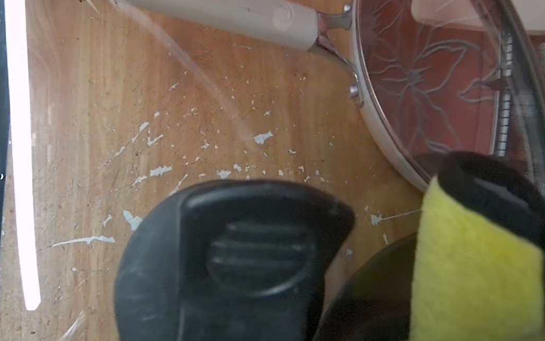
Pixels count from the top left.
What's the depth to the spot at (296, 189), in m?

0.075 m

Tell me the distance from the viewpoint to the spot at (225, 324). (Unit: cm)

7.5 cm

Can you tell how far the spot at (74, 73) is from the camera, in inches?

12.4 in

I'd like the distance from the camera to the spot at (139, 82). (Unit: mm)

330 mm

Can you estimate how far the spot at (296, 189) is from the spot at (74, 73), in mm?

318 mm

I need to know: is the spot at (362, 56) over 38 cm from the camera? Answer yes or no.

no

